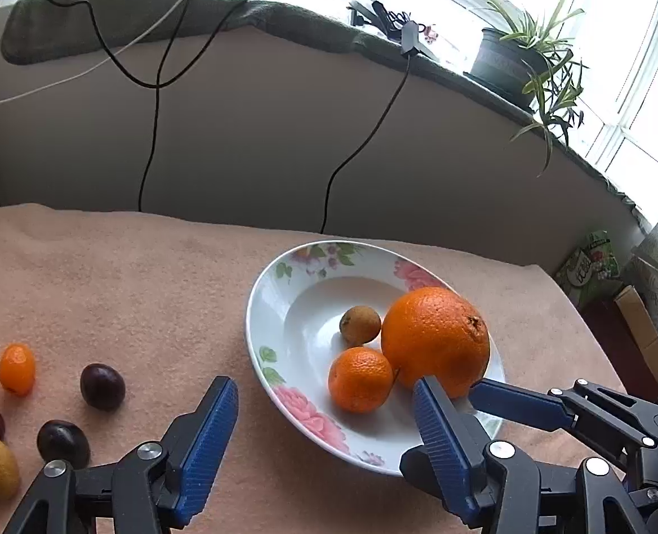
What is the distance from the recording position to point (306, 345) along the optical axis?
0.212 meters

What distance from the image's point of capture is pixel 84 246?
8.34 inches

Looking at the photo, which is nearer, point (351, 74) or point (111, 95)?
point (111, 95)

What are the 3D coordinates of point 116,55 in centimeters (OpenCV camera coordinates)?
(-22.2, -23.1, 26.5)

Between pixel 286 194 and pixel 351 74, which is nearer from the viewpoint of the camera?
pixel 351 74

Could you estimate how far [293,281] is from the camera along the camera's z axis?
22.7 cm

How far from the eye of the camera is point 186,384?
0.553 ft

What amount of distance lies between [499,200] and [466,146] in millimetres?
145

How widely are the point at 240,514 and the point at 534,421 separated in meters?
0.154

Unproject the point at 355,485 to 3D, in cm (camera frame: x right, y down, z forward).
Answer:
(1.5, 11.5, 15.6)

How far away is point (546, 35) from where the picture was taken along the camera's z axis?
424mm

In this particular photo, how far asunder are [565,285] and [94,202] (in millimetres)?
998

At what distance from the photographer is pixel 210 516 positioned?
0.397ft

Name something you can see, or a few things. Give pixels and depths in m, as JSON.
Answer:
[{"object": "white floral plate", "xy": [276, 312], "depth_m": 0.203}]

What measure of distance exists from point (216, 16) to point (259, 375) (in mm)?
344

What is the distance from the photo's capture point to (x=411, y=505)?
15.3cm

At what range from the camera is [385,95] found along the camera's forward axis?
0.383 metres

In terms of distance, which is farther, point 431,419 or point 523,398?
point 523,398
